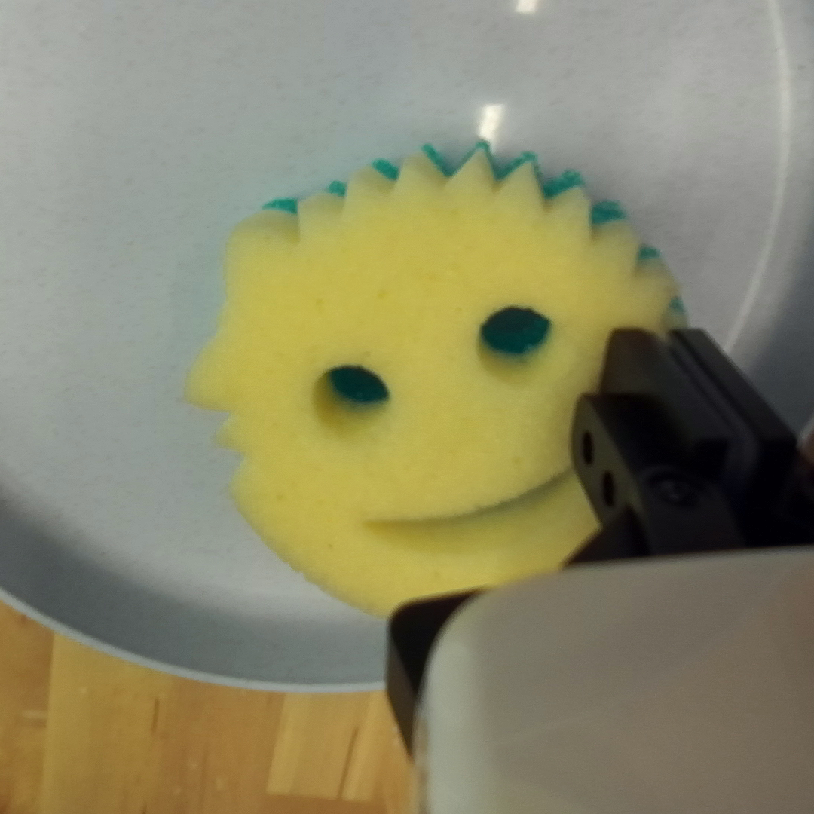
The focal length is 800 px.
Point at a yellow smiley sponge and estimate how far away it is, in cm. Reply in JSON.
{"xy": [432, 286], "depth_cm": 15.2}
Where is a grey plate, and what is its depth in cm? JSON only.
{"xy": [0, 159], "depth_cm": 18.0}
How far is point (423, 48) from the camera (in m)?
0.18
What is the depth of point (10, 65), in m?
0.17
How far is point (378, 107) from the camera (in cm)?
18.2
